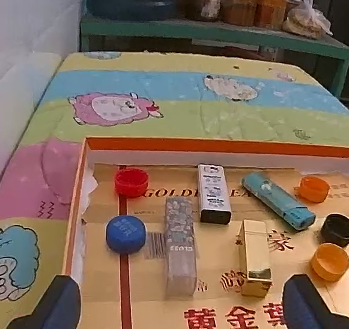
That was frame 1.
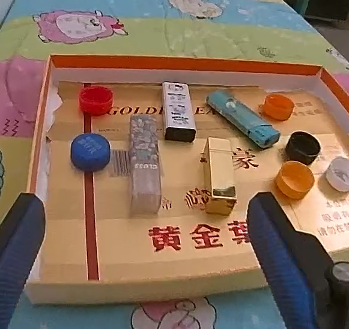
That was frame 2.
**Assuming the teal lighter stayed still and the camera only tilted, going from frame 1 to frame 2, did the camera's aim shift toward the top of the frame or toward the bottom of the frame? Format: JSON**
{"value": "toward the bottom of the frame"}

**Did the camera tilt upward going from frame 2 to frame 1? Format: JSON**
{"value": "yes"}

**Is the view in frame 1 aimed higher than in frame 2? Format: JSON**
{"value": "yes"}

